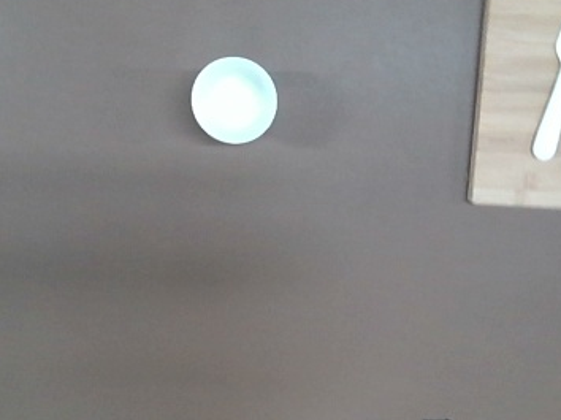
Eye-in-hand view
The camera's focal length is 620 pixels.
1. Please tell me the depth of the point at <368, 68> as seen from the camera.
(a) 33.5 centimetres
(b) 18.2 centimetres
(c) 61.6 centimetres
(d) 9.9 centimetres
(c)
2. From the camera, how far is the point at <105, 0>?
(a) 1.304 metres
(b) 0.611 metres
(b)
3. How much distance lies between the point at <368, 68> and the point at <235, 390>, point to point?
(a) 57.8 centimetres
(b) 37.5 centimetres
(b)
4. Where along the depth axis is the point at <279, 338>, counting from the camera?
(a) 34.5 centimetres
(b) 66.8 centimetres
(b)
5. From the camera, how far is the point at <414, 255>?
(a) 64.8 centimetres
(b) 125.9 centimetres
(a)
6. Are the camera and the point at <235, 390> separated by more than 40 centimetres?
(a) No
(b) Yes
(b)
